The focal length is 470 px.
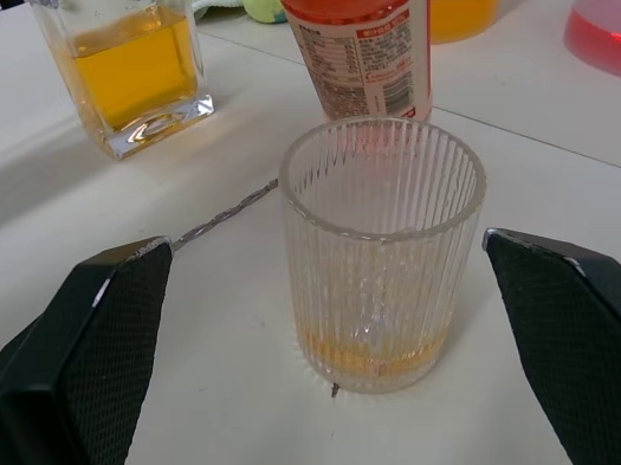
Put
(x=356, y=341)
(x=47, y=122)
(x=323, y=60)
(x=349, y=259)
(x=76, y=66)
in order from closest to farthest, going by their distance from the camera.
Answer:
(x=349, y=259)
(x=356, y=341)
(x=323, y=60)
(x=76, y=66)
(x=47, y=122)

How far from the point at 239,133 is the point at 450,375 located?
0.221m

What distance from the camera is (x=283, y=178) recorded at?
0.152 m

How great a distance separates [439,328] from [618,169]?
0.192 meters

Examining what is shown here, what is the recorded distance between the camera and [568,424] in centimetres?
8.0

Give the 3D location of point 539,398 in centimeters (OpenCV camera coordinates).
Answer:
(4.2, 3.1, 8.9)

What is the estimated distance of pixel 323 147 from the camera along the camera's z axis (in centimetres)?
16.6

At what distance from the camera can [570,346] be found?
0.077 metres

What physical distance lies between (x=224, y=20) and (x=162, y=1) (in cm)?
21.7

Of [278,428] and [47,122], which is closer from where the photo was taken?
[278,428]

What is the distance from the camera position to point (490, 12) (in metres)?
0.433

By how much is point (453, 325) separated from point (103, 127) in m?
0.249

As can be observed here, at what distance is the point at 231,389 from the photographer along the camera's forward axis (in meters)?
0.195

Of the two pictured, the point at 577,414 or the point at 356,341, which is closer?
the point at 577,414

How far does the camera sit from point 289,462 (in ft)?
0.574

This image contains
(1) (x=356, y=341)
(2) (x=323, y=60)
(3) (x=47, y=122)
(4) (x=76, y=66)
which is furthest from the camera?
(3) (x=47, y=122)

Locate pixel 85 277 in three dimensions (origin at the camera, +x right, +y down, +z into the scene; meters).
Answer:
(-0.034, 0.007, 0.069)

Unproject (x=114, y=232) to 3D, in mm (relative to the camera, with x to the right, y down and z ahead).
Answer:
(-115, 0, 265)

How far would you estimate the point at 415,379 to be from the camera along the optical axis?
19.1cm

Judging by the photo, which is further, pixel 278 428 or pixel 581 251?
pixel 278 428

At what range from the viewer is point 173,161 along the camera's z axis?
315 millimetres

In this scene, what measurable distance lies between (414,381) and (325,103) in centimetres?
14.1
